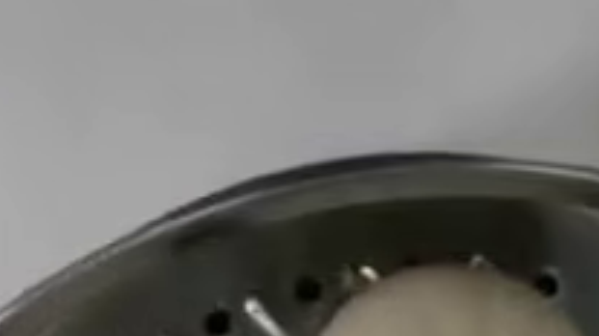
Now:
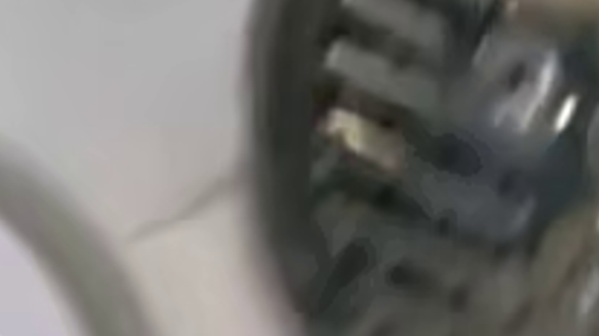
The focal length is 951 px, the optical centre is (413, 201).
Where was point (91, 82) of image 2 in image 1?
out of view
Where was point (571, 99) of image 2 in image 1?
out of view
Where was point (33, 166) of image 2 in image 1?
out of view
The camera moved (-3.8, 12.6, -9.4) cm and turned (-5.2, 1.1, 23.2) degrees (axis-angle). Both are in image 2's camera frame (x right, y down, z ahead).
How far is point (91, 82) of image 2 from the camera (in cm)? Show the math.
Match in image 1: out of view, so can't triangulate
Depth ≈ 46.3 cm
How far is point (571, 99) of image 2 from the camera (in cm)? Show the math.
Match in image 1: out of view, so can't triangulate
Depth ≈ 35.2 cm
